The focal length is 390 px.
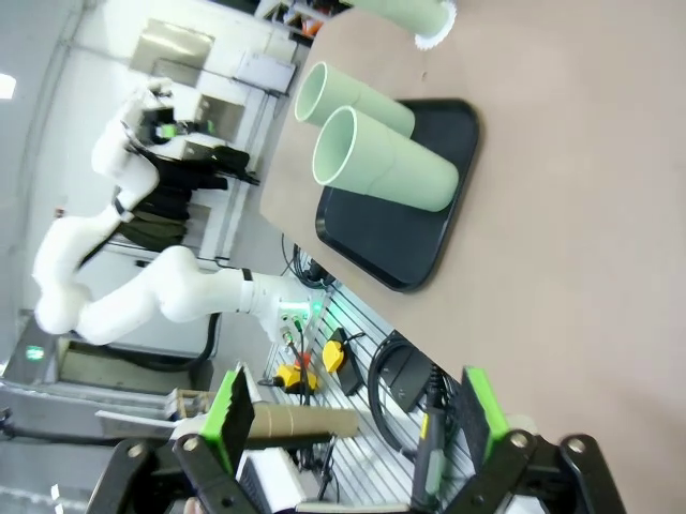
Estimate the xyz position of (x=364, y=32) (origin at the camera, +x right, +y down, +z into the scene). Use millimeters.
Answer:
(67, -488, 707)

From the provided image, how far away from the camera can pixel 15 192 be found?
236.2 centimetres

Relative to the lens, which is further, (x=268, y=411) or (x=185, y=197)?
(x=185, y=197)

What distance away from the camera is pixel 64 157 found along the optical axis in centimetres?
262.2

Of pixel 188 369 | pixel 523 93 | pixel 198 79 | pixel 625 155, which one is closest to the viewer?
pixel 625 155

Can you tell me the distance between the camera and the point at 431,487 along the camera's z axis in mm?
482

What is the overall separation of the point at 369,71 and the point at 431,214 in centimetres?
36.6

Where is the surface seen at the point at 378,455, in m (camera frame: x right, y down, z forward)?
(0.080, 0.324, 0.621)

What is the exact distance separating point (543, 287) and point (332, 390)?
0.54 m

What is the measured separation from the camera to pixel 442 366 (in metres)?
0.42

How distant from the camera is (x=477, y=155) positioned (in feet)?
1.37

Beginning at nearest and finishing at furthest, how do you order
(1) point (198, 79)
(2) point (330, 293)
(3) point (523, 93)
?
(3) point (523, 93) < (2) point (330, 293) < (1) point (198, 79)

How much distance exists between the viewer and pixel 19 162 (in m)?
2.28

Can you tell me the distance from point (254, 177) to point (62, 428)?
2747 mm

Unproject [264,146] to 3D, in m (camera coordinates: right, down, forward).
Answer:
(-0.597, -1.071, 3.273)

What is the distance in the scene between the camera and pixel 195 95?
286.7 cm

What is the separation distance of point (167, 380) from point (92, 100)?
2818 millimetres

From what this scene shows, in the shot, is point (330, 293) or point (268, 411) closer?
point (268, 411)

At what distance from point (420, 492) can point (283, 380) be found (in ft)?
1.36

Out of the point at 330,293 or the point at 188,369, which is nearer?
the point at 330,293

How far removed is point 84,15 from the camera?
2.17 meters

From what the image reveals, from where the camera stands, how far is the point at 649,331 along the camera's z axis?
0.23 metres

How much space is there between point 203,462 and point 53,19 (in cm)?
323.0
